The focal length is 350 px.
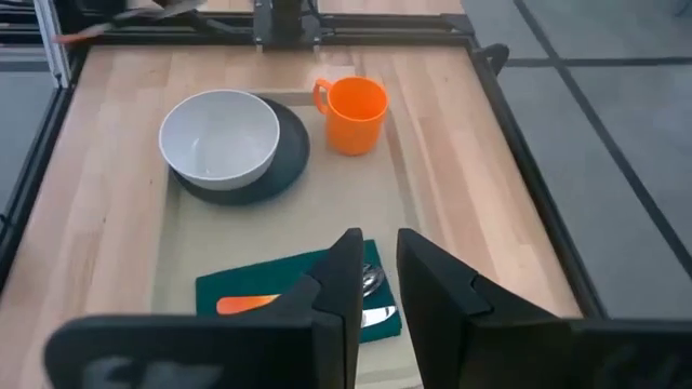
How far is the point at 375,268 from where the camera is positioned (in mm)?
453

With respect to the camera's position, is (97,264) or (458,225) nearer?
(97,264)

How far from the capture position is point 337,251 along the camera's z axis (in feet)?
0.292

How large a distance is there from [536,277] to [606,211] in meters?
1.577

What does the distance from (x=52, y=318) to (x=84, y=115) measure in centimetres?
31.6

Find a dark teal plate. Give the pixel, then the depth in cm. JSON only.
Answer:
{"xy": [288, 162], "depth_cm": 50.6}

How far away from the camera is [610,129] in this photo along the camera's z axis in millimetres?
1979

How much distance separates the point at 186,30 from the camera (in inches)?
25.19

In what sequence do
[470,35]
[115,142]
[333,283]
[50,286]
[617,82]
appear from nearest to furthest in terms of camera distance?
[333,283] < [50,286] < [115,142] < [470,35] < [617,82]

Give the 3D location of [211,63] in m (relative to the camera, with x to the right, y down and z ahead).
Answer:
(-0.244, -0.235, 0.629)

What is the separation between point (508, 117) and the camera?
619 mm

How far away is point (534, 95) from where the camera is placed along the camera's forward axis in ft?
6.734

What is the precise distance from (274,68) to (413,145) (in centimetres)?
29.2

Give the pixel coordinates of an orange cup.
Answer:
[355, 111]

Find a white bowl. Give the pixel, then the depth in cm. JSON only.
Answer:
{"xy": [220, 136], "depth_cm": 50.9}

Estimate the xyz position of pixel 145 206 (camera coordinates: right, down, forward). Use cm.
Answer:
(-27.5, 2.0, 47.5)

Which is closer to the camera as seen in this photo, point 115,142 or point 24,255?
point 24,255

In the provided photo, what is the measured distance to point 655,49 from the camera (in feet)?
7.886

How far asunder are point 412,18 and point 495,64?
0.197m

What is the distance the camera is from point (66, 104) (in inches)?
21.76
